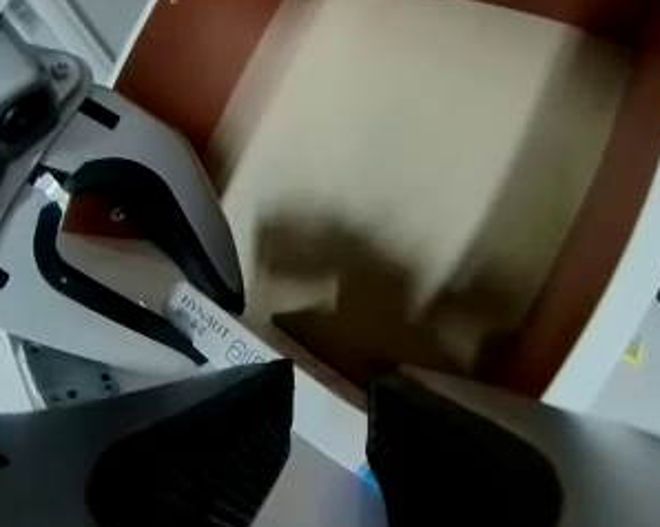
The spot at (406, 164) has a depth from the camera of 17.9 centimetres.
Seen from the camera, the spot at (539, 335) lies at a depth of 11.5 centimetres.
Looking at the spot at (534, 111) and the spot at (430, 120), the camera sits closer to the spot at (534, 111).
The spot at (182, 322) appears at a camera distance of 14.0 centimetres.
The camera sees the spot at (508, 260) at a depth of 15.5 centimetres.
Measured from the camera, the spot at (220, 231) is 13.7 centimetres away.
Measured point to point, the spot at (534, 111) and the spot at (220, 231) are 16.4 centimetres apart.
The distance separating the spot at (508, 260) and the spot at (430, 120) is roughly 8.6 centimetres.
